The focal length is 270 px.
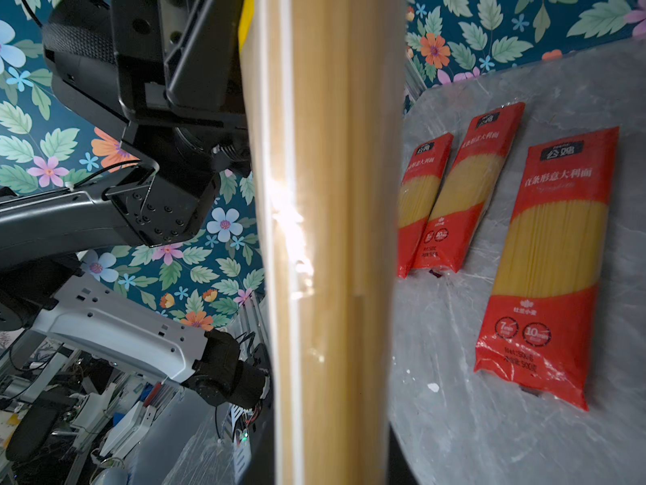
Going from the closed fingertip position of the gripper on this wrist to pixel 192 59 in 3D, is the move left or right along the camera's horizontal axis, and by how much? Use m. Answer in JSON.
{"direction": "left", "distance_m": 0.051}

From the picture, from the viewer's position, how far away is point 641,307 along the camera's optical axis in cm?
22.6

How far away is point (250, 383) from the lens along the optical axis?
47.3 cm

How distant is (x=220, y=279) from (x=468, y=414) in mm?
642

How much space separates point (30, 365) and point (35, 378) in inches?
1.45

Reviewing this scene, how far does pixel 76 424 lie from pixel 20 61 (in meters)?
1.129

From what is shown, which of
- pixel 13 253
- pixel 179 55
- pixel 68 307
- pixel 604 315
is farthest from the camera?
pixel 68 307

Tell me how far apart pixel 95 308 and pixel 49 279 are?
5.7cm

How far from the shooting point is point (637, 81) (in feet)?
1.084

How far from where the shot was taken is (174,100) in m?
0.116

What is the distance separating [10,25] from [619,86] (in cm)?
97.4

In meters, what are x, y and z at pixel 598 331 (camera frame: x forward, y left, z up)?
(0.237, -0.241, -0.073)

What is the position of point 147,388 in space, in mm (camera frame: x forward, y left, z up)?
(873, 553, -429)

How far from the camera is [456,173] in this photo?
0.429 m

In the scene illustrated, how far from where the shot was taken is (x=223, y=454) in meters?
0.064

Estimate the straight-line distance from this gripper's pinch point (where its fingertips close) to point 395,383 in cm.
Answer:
28.7

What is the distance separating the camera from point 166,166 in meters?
0.220

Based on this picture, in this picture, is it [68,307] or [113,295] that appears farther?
[113,295]

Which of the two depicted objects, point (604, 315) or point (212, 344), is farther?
point (212, 344)

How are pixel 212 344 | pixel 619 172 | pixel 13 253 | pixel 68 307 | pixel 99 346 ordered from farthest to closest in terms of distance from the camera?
pixel 212 344
pixel 99 346
pixel 68 307
pixel 619 172
pixel 13 253

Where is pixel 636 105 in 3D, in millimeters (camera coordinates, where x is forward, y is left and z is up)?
(316, -377, 155)

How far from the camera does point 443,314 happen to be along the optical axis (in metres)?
0.346

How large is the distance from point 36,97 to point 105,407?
1029 millimetres

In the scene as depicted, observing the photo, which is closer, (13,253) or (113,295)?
(13,253)

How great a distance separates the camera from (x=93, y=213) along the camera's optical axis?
240 millimetres

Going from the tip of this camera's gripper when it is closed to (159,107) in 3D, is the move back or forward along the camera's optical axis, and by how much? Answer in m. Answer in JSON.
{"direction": "forward", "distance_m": 0.031}

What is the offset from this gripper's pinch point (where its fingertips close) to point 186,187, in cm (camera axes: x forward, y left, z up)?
(12.7, 11.2, 9.0)
